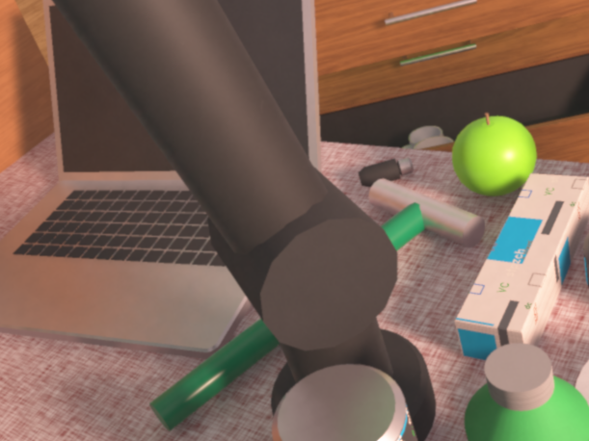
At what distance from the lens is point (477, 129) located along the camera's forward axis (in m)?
0.641

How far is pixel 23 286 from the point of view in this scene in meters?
0.743

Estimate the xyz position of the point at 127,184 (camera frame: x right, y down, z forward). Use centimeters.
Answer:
(-18.5, -4.0, 85.1)

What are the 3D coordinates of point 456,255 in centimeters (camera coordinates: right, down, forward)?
(13.0, 2.8, 61.9)

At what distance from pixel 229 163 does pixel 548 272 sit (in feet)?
0.881

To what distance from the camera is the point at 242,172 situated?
0.365m

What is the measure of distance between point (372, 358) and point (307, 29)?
379 mm

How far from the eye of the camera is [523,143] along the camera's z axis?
2.065 feet

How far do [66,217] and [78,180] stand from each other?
78 mm

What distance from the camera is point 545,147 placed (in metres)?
1.366

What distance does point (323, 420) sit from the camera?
0.365 meters

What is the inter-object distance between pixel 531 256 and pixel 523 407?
0.208 m

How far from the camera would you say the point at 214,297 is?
0.645 metres

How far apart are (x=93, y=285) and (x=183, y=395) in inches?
8.09

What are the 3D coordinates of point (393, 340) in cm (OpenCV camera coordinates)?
(6.6, 8.0, 51.5)

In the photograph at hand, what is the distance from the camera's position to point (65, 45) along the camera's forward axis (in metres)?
0.873

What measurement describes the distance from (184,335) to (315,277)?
25.2cm

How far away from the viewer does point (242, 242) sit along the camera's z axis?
396 millimetres
